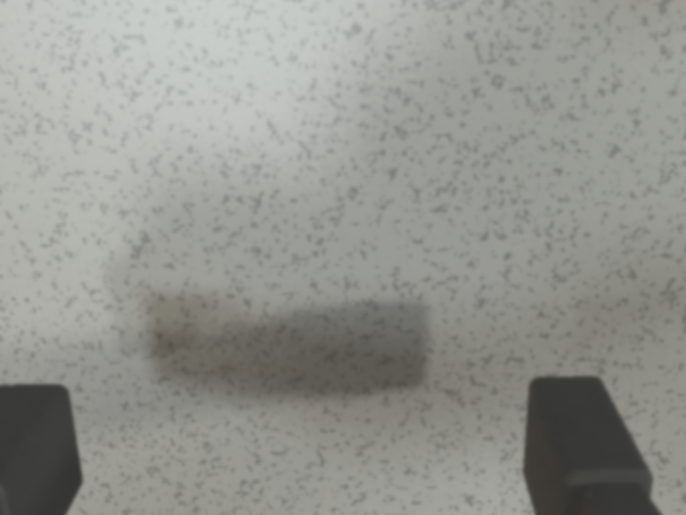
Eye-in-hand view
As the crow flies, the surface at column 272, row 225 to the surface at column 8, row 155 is 4.7 centimetres.
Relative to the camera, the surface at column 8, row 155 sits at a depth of 14.0 centimetres.
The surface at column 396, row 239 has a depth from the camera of 14.1 centimetres.
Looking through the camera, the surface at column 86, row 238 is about 14.6 centimetres away.
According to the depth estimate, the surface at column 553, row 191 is 13.5 centimetres from the camera.
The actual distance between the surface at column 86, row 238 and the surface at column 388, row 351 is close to 5.9 centimetres.
